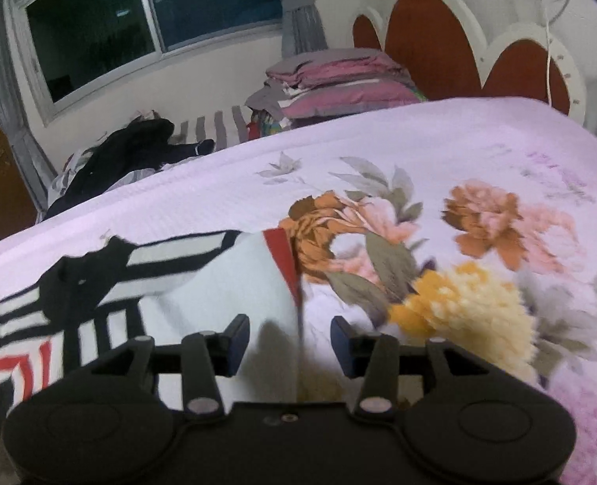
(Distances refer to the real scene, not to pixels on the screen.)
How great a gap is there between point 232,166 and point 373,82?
2.189 ft

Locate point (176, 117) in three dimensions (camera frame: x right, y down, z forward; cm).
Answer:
(-73.3, -77.0, 155.8)

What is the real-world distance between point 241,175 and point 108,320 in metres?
0.232

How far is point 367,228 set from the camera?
0.259 metres

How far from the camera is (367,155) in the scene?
1.129 ft

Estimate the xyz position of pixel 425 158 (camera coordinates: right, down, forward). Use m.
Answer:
(0.154, -0.102, 0.321)

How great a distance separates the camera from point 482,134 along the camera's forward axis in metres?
0.342

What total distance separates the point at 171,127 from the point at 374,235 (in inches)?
50.33

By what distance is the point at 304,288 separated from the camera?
224 millimetres

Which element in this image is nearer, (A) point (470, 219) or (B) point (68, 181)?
(A) point (470, 219)

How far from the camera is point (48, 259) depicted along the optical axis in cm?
31.0

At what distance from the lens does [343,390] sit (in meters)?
0.163

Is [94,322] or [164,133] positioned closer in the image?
[94,322]

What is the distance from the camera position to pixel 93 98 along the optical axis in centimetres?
131.3

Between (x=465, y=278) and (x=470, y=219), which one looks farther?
(x=470, y=219)

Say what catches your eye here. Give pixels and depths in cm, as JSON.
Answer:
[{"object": "flowered bedspread", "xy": [475, 229], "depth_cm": 23.3}, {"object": "red-and-white headboard", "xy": [435, 45], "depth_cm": 84.7}]

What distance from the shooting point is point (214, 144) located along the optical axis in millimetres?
1191

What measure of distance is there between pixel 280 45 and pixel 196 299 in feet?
5.765
